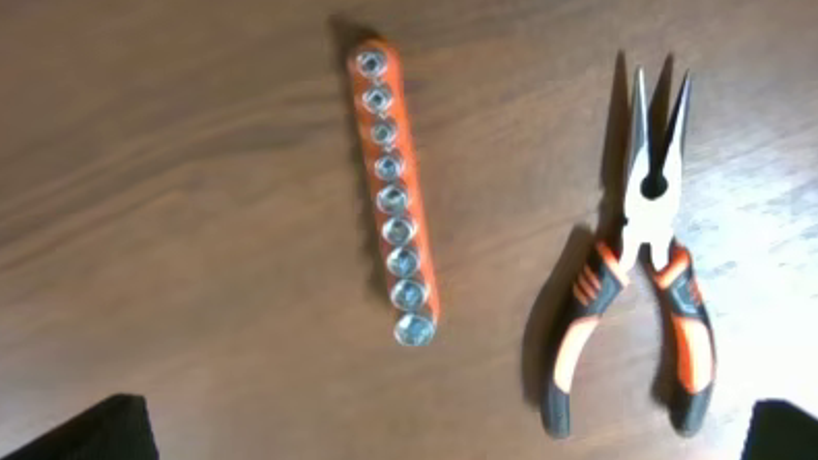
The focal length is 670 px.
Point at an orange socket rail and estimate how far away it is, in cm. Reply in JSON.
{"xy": [373, 61], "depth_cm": 25.0}
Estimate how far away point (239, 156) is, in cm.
26.7
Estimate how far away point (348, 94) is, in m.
0.260
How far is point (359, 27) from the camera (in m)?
0.252
